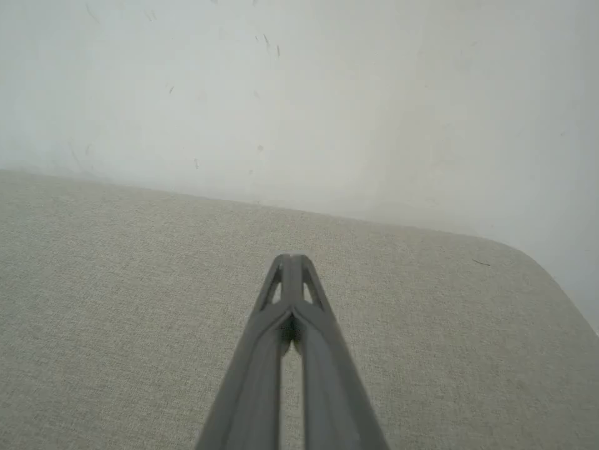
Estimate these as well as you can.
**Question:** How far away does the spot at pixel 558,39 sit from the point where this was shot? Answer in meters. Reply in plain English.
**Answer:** The spot at pixel 558,39 sits about 0.383 metres away.

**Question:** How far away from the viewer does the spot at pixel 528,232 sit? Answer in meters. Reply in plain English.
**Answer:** I'd say 0.542 metres.

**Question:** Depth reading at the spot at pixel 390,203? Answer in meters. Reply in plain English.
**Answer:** Looks like 0.554 metres.

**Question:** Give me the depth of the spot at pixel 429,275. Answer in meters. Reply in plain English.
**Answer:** It's about 0.348 metres away.

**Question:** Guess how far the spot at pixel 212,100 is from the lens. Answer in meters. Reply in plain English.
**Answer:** Approximately 0.498 metres.

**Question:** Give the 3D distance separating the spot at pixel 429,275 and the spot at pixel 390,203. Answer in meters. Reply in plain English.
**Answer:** Just about 0.227 metres.

